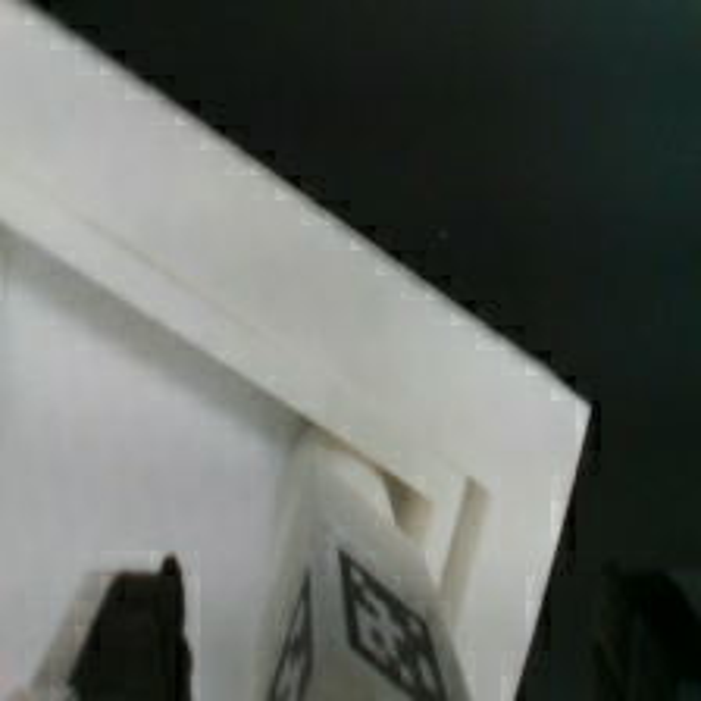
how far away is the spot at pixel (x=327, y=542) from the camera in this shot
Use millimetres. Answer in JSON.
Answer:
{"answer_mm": 95}
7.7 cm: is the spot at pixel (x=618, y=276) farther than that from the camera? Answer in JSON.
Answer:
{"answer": true}
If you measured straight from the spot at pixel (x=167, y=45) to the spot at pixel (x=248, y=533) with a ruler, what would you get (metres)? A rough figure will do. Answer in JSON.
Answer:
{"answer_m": 0.08}
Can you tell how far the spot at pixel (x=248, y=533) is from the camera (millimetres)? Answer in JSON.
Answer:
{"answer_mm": 149}
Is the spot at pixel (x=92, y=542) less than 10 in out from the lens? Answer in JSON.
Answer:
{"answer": true}
